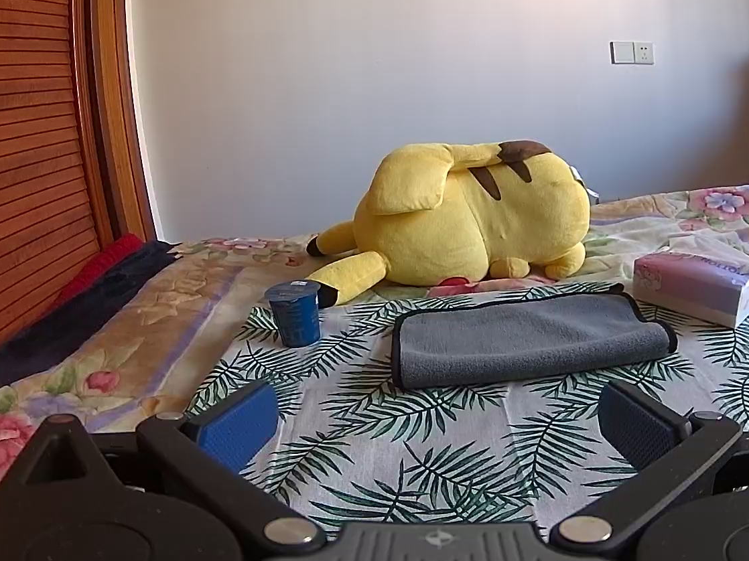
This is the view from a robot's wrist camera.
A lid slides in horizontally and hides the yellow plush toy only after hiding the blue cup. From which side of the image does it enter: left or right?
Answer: left
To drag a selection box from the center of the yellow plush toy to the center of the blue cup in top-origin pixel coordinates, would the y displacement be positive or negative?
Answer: positive
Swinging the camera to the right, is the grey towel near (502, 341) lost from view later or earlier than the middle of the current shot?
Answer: later
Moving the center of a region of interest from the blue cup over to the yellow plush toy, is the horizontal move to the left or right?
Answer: right
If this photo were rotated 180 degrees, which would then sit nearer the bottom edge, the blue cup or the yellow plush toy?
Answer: the yellow plush toy
